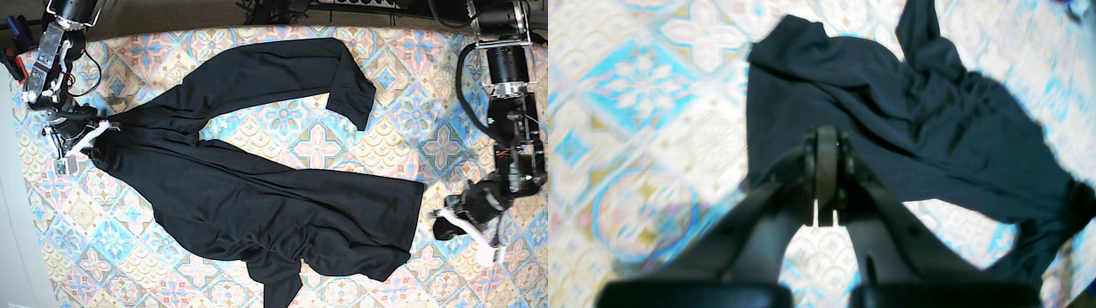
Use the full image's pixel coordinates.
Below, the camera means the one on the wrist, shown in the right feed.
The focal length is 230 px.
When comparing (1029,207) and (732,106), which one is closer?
(732,106)

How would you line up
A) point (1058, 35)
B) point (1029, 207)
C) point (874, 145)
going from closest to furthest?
point (874, 145)
point (1029, 207)
point (1058, 35)

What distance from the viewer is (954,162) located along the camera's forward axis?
1.178ft

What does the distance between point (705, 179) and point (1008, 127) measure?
0.486 meters

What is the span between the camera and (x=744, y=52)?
0.912 ft

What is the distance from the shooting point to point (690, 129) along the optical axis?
0.807 feet

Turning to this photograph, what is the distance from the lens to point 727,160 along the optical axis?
253mm

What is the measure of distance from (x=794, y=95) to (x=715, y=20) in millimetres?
126

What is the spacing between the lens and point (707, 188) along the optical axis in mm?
243

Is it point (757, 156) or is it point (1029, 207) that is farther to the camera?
point (1029, 207)

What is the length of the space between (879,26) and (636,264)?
413mm

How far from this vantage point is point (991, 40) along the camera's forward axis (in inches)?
17.04

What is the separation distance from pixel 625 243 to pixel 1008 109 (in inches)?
22.87

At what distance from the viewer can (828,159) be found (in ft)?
0.320

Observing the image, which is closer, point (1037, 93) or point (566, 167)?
point (566, 167)

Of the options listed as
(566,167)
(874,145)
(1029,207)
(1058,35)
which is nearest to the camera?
(566,167)

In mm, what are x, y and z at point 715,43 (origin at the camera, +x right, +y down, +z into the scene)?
(-129, -131, 269)

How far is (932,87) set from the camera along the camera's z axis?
0.362m

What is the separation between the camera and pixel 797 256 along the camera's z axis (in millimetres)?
262

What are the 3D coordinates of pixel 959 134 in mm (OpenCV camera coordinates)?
(212, -35, 370)

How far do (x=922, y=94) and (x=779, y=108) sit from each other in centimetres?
21.9

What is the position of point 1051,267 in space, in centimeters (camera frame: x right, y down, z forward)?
(39.5, 19.7, 40.2)

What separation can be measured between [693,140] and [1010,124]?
502 millimetres
